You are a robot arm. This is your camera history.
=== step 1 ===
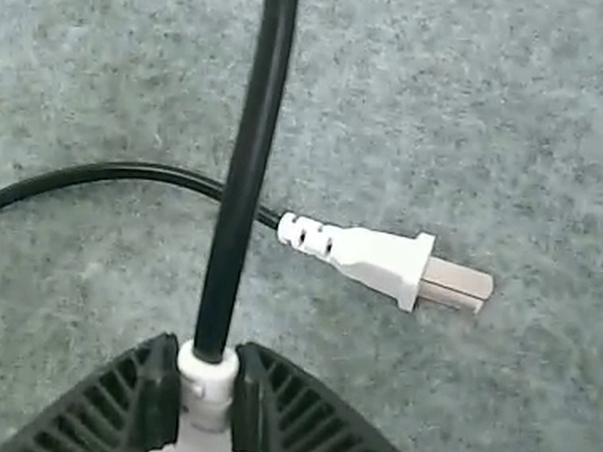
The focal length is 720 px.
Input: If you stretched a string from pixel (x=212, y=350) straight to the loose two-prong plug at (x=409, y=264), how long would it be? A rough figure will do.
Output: Around 7 cm
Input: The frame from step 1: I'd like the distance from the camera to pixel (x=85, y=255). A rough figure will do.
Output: Around 19 cm
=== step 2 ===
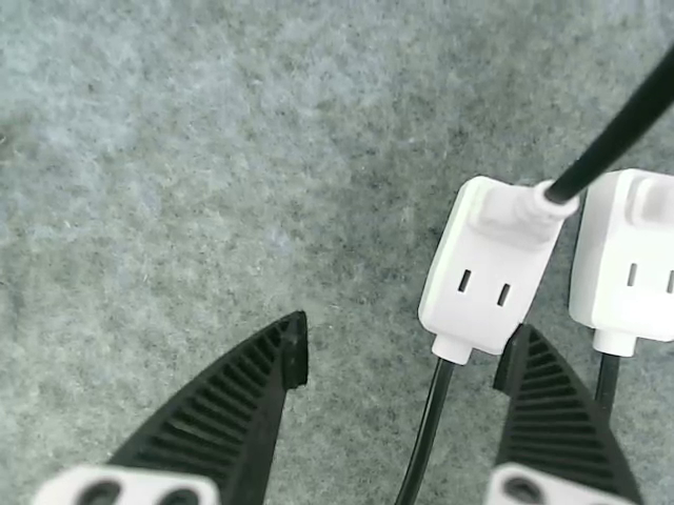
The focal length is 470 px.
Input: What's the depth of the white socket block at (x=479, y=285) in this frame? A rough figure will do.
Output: Around 14 cm
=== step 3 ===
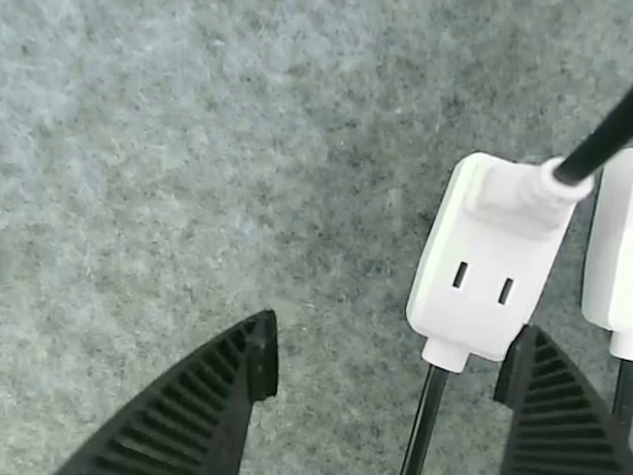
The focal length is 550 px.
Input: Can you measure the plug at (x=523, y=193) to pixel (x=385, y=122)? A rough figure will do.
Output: Around 5 cm
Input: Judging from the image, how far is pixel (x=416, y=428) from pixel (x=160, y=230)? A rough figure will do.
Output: Around 9 cm
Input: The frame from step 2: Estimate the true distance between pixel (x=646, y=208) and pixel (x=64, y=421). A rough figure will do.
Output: Around 20 cm
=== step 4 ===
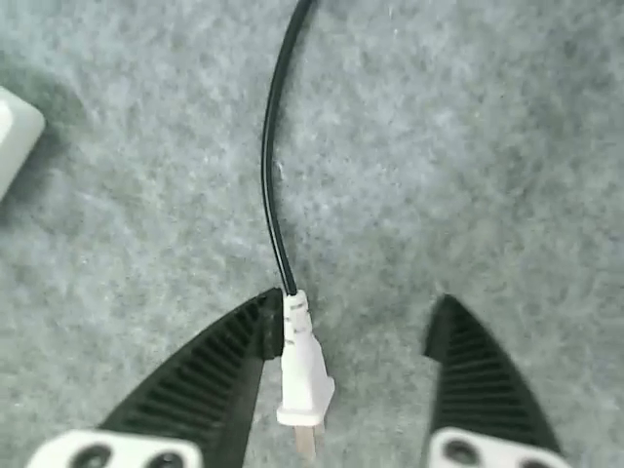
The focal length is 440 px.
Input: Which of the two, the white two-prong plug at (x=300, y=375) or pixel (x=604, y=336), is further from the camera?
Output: Pixel (x=604, y=336)
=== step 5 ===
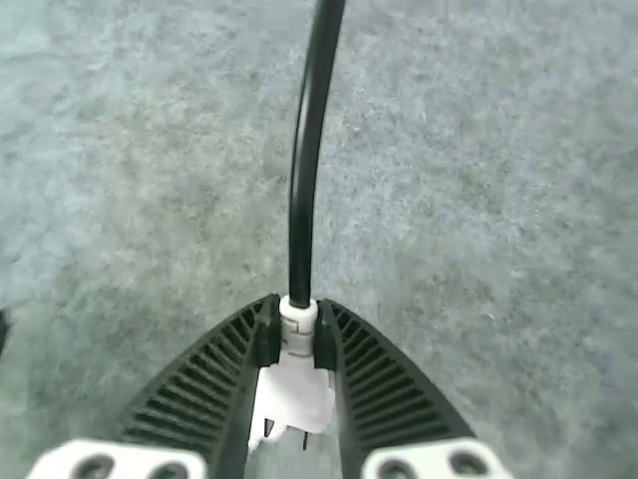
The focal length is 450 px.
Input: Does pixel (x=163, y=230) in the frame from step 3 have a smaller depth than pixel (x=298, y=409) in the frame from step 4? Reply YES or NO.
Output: NO
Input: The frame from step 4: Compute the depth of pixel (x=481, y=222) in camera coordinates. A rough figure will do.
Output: Around 15 cm
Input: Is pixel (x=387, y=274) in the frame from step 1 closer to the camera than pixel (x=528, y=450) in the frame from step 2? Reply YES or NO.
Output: NO
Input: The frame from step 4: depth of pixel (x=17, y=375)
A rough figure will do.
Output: Around 14 cm
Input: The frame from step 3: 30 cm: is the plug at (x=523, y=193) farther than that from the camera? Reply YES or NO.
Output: NO
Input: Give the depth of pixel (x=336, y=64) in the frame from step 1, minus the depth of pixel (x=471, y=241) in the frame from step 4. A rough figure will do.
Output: 7 cm
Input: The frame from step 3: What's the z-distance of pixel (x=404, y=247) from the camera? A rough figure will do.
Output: Around 16 cm
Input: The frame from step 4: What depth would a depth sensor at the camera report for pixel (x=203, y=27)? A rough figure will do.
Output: Around 13 cm
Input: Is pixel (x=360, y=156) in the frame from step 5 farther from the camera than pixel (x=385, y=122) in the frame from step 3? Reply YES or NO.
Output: YES
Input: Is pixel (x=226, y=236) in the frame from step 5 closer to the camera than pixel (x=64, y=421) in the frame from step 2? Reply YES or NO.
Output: NO
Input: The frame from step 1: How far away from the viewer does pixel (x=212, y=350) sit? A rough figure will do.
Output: Around 12 cm
